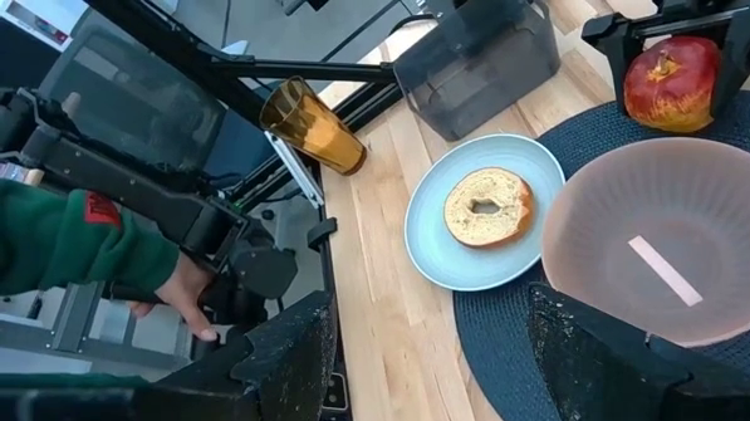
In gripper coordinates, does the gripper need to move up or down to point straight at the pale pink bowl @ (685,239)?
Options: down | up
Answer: down
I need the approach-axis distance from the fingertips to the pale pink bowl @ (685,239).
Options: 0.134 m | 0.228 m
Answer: 0.228 m
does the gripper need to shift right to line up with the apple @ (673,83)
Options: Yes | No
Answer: Yes
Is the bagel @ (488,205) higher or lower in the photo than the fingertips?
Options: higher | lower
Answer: higher
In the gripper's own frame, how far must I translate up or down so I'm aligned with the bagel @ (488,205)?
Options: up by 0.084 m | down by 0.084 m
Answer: down by 0.084 m
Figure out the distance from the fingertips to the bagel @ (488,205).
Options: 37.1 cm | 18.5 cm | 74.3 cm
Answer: 37.1 cm
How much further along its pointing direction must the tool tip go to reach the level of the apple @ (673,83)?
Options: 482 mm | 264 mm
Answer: 264 mm
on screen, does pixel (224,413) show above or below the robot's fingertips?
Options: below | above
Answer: below
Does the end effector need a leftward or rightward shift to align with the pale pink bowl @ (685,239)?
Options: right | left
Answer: right
